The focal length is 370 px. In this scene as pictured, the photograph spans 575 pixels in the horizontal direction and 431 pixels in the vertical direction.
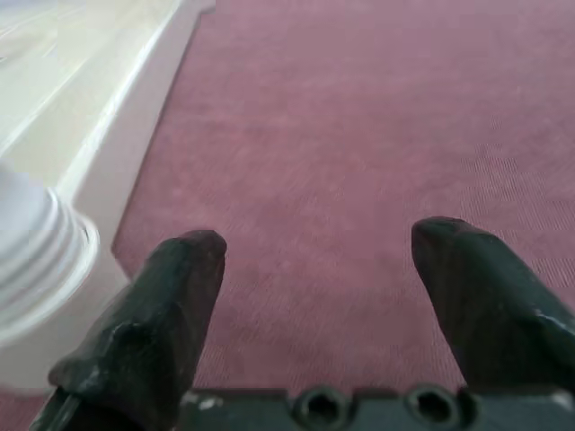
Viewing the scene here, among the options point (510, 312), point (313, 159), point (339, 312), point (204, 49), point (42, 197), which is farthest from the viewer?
point (204, 49)

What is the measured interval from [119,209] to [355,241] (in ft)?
0.408

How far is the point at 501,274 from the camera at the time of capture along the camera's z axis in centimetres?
6.7

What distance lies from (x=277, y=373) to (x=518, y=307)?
0.088 m

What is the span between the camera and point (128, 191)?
0.672ft

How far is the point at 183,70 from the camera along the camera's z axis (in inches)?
13.29

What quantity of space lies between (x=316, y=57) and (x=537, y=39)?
176 mm

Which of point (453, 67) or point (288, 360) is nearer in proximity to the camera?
point (288, 360)

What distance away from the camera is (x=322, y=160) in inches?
8.26

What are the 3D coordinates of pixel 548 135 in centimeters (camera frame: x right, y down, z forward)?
(14.5, -4.2, 20.2)

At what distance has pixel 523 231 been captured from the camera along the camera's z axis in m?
0.157

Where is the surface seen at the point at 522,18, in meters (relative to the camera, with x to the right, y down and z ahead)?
(0.207, -0.171, 0.321)

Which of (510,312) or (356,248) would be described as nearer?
(510,312)

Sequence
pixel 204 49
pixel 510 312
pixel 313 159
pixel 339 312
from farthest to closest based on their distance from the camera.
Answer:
pixel 204 49 > pixel 313 159 > pixel 339 312 > pixel 510 312

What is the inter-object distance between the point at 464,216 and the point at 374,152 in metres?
0.064

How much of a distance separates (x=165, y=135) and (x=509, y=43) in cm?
27.9

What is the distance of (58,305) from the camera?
0.319 feet

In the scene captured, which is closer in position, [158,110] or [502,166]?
[502,166]

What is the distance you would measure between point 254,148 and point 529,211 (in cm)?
15.1

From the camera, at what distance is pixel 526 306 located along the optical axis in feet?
0.199

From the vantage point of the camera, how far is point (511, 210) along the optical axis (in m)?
0.166

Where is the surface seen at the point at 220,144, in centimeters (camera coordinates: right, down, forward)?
(-4.5, -4.4, 23.7)

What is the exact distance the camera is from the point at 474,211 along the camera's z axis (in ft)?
0.553
